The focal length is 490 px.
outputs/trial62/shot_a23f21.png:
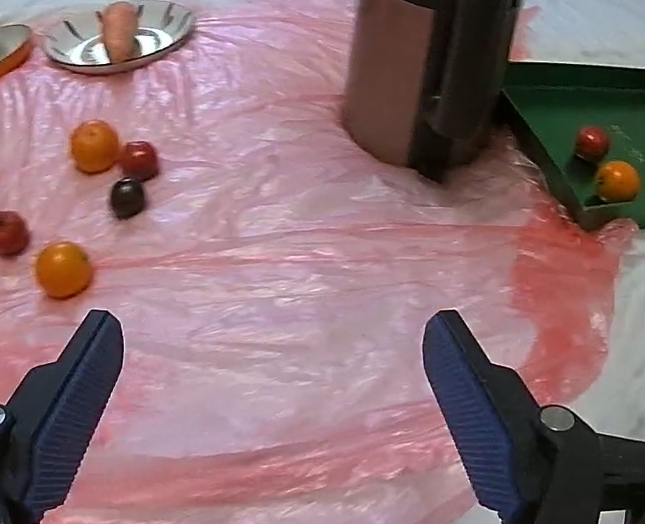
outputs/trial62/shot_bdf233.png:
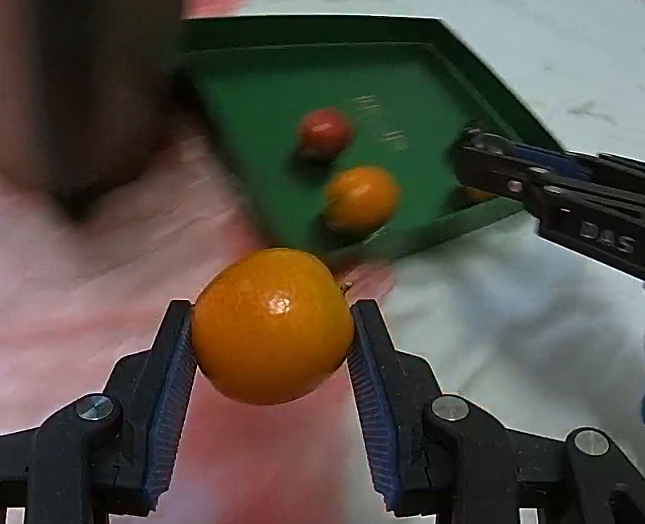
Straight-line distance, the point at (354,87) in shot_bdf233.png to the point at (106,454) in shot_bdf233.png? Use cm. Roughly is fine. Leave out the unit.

37

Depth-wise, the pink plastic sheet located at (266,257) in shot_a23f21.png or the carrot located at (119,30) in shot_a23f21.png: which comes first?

pink plastic sheet

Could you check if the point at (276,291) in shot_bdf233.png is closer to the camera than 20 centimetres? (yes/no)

yes

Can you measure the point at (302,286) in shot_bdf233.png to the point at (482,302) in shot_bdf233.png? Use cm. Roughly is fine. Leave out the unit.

20

